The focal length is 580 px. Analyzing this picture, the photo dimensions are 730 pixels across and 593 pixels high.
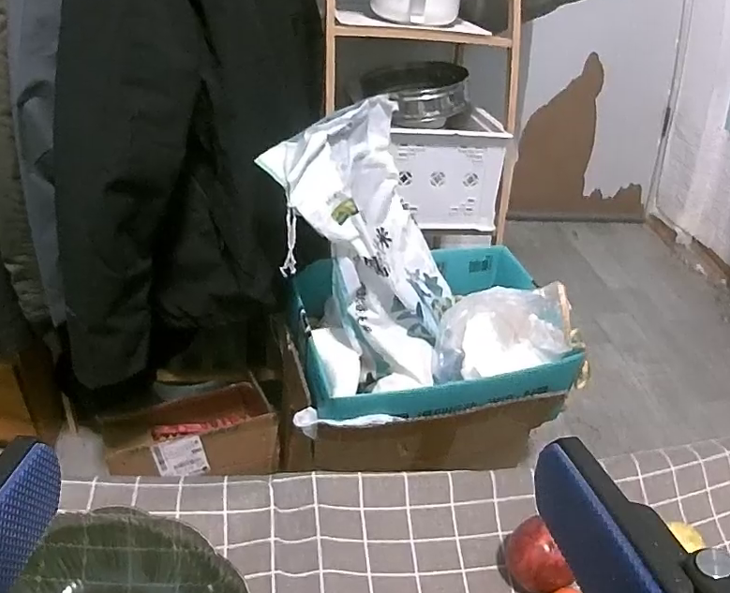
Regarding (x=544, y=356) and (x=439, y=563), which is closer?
(x=439, y=563)

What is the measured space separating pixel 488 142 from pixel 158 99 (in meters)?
0.506

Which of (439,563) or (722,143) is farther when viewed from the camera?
(722,143)

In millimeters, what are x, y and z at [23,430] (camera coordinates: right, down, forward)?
(-587, 243, 858)

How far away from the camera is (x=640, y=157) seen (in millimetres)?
1862

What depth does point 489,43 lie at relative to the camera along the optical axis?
816 mm

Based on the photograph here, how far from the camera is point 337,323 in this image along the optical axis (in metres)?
0.802

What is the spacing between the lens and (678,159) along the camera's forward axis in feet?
5.866

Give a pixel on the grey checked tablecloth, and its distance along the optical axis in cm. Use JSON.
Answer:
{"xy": [365, 579], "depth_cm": 42.5}

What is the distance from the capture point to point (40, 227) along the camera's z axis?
0.578 meters

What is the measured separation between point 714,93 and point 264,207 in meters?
1.679

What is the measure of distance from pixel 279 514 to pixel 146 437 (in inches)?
19.60

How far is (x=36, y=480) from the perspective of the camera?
9.1 cm

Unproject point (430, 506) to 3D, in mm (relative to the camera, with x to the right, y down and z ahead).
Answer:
(62, 188, 491)

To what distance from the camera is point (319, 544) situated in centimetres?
44.0

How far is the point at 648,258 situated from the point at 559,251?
337 mm

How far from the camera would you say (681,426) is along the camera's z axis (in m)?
1.117

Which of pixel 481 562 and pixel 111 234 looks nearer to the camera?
pixel 481 562
